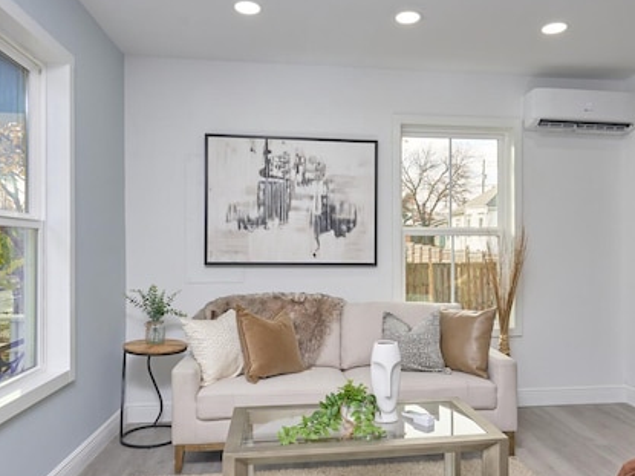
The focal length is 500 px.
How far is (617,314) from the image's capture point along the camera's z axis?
12.9ft

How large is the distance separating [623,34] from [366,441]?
10.1ft

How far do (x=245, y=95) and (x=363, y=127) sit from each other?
0.91 m

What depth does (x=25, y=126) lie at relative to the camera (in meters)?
2.67

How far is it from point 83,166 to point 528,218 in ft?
10.5

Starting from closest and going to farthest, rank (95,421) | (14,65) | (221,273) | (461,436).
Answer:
(461,436) → (14,65) → (95,421) → (221,273)

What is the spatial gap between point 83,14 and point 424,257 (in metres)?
2.79

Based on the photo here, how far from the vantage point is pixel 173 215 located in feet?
12.3

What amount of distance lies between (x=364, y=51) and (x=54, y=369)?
278 cm

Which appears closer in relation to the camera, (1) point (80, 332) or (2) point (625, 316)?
(1) point (80, 332)

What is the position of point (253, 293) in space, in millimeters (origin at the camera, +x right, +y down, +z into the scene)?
(-469, 413, 3725)

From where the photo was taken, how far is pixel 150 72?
3.77 metres

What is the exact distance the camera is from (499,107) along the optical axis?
3.92m

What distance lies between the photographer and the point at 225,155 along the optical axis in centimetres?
373

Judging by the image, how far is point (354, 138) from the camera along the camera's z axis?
12.5ft

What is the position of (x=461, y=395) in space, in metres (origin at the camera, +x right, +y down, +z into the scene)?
(0.85, 0.93, 2.84)

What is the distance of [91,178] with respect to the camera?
10.2ft

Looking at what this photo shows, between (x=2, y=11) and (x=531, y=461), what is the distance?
3439 mm

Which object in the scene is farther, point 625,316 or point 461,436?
point 625,316

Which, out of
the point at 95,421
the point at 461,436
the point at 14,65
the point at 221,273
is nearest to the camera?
the point at 461,436

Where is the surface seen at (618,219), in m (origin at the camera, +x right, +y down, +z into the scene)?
(2.49, -0.15, 3.94)

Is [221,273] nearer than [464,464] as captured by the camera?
No

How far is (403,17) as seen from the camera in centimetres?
304
